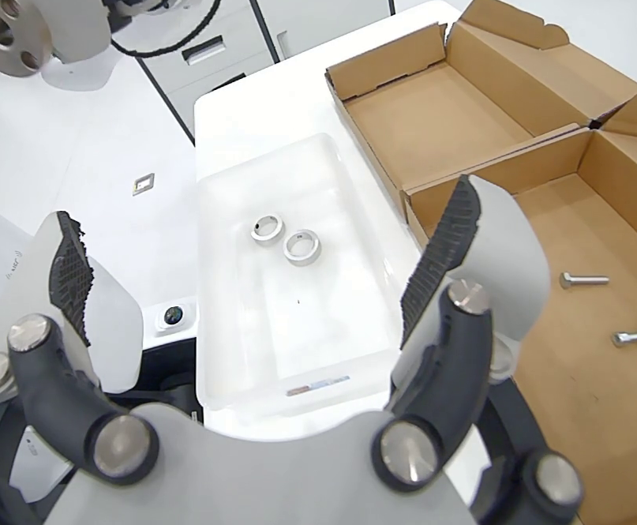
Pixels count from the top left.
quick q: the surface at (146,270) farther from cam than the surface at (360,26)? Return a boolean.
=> true
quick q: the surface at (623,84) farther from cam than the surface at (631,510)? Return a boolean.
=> true
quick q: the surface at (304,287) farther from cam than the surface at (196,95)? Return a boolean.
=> false
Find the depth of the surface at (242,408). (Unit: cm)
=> 42.9
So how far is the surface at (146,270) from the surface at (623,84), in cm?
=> 161.1
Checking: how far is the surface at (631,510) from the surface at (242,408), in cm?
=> 33.5
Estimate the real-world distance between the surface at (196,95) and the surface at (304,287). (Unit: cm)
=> 88.6
